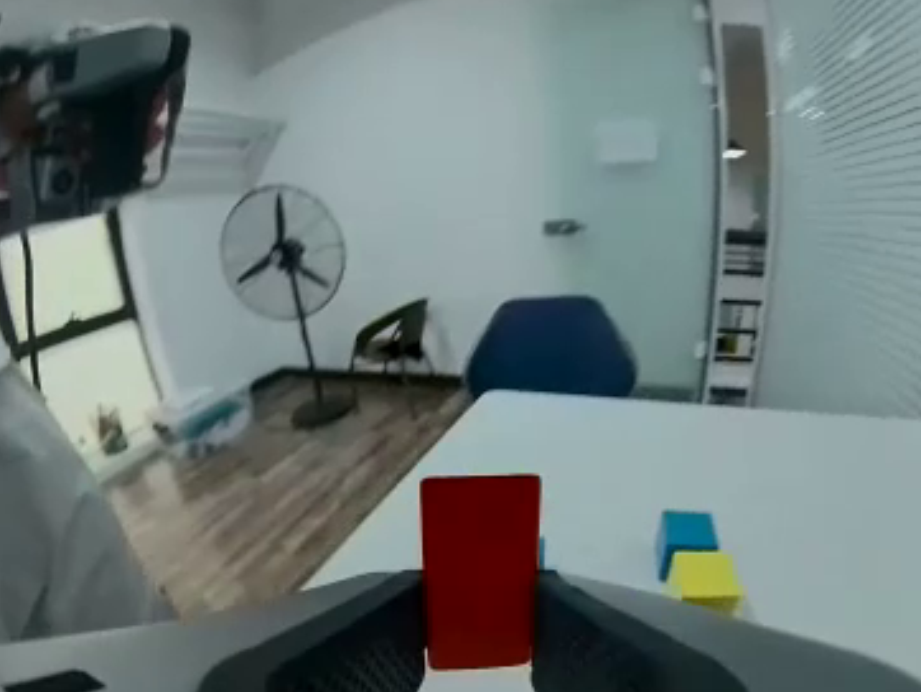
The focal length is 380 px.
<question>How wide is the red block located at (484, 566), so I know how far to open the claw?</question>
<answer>3.1 cm</answer>
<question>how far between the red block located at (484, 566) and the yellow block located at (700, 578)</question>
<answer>13.4 cm</answer>
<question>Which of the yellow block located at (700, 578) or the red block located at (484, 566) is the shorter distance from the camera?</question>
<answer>The red block</answer>
